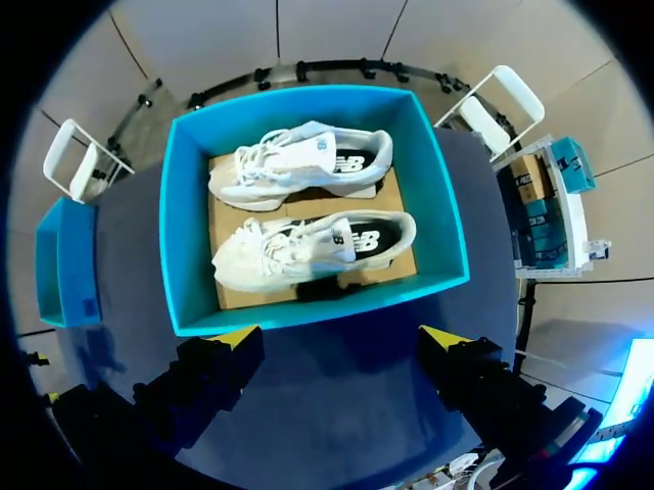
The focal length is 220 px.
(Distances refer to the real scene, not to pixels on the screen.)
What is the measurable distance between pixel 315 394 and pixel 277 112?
18.95 inches

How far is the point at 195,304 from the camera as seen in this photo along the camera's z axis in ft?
0.79

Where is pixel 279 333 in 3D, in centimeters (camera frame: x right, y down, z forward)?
(-10.4, 13.9, 33.4)

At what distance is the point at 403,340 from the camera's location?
365 mm

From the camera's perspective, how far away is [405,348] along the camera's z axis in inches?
14.33

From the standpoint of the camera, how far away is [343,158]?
0.32 metres

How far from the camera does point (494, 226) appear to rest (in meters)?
0.42

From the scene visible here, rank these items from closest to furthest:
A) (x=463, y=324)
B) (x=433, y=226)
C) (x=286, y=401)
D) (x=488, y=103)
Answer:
1. (x=433, y=226)
2. (x=286, y=401)
3. (x=463, y=324)
4. (x=488, y=103)

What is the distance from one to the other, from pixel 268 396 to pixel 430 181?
18.08 inches

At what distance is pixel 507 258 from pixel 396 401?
427 millimetres

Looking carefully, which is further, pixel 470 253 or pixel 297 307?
pixel 470 253

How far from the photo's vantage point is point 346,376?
34.4cm

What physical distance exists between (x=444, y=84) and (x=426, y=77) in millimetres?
178

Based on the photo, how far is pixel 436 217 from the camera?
0.938 feet

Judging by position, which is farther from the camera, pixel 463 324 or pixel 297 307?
pixel 463 324

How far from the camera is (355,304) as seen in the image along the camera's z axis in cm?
23.1

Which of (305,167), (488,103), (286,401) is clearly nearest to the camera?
(305,167)

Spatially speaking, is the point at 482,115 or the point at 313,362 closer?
the point at 313,362

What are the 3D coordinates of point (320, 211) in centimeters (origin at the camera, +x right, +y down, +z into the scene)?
(-3.5, -6.6, 35.6)

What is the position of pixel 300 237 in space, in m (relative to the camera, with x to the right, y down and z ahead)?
(-0.048, -0.017, 0.256)

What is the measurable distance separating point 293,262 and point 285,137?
0.17 m

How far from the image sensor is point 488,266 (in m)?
0.41

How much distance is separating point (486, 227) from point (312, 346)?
0.46m
